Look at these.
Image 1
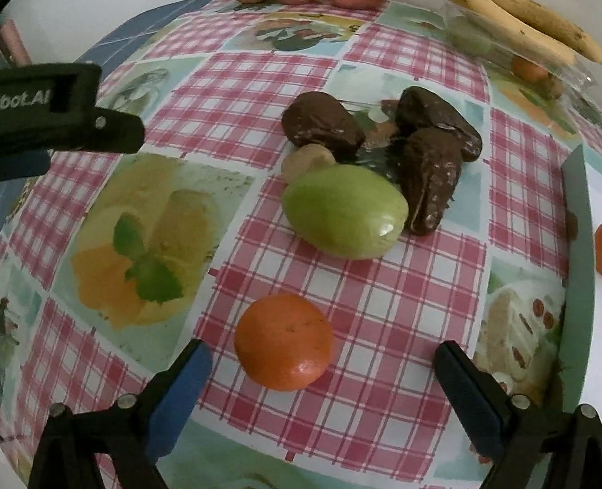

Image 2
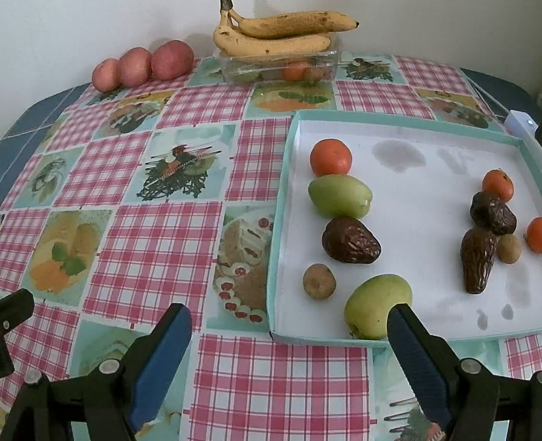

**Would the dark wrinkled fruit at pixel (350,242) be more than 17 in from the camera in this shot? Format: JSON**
{"answer": false}

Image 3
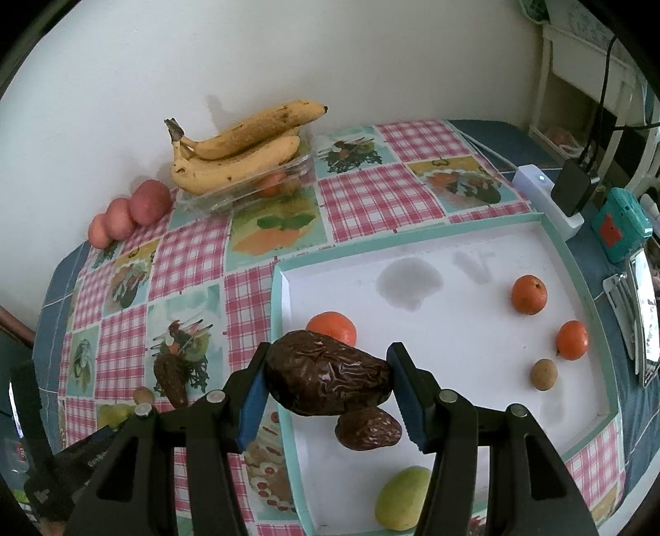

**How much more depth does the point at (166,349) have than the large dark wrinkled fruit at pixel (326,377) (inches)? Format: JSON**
{"answer_in": 5.5}

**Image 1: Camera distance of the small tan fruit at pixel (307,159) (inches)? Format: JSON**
{"answer_in": 5.0}

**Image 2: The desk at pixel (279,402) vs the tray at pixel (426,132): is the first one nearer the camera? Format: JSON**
{"answer": true}

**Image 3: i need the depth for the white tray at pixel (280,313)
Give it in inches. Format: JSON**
{"answer_in": 8.0}

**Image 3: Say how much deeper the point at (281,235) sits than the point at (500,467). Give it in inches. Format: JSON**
{"answer_in": 8.8}

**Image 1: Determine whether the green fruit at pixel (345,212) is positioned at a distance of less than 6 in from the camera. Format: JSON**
{"answer": true}

